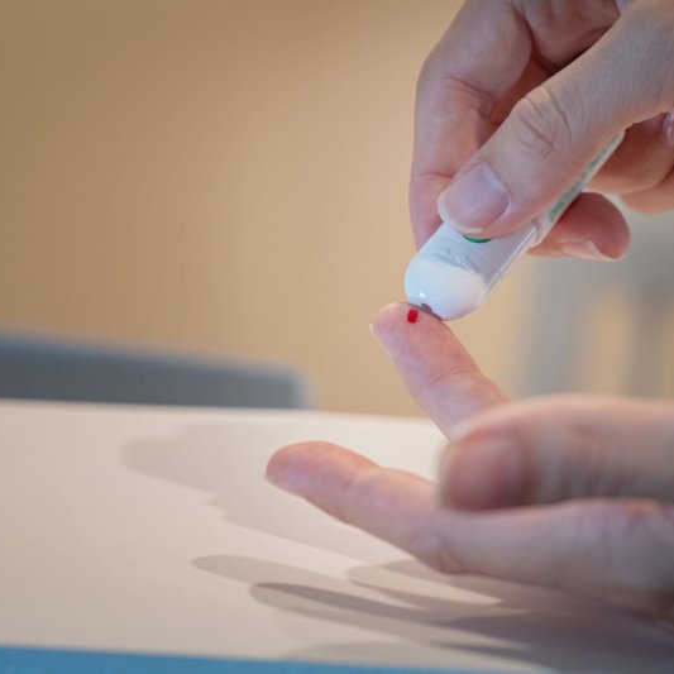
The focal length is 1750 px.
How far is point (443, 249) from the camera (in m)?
0.450
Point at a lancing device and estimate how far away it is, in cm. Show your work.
Location: (482, 261)
Edges: (411, 301), (621, 139)
Size in pixels = √((621 - 411)² + (301 - 139)²) = 265 px
True size ≈ 6.8 cm
Depth = focal length × true size / size in pixels = 1750 × 6.8 / 265 = 44.9 cm
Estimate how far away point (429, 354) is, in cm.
42.9
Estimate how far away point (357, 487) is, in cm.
38.0
